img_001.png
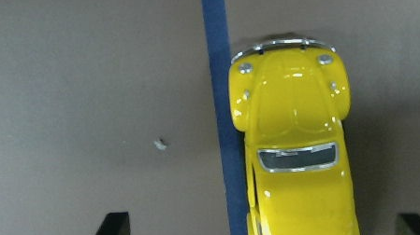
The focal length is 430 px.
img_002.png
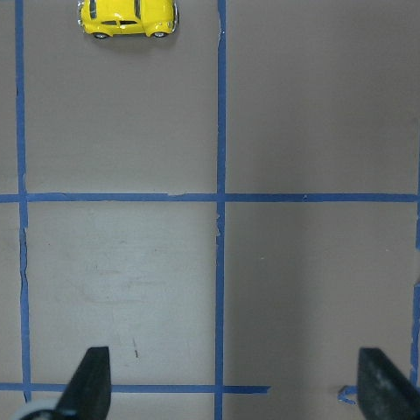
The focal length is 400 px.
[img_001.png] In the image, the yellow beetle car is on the right.
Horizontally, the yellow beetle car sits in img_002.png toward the left.
